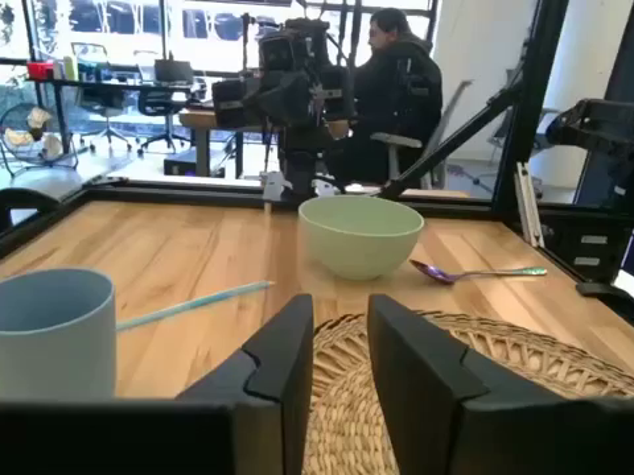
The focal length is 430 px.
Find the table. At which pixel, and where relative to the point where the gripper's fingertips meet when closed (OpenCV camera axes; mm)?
[215, 341], offset (-102, 77, 289)

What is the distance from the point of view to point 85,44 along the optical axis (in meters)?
4.086

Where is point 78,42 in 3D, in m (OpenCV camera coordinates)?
(-2.324, -1.898, 4.080)

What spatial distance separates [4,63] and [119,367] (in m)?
5.172

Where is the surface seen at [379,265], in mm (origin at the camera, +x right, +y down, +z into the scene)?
(73, 33, 505)

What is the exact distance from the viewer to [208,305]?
0.454m

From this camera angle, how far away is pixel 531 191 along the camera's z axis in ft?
2.390

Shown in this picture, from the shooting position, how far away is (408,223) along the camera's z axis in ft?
1.838

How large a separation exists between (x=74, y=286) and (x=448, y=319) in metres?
0.354

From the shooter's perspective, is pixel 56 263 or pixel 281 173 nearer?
pixel 56 263

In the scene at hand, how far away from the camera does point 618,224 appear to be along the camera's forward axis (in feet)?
2.595

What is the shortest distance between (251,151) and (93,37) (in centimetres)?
228.2

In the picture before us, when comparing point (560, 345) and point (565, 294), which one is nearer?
point (560, 345)

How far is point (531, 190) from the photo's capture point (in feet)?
2.394

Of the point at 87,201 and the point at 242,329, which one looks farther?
the point at 87,201

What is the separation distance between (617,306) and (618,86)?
2.783 meters

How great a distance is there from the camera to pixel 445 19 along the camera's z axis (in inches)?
162.82

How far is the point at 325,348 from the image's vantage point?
398mm
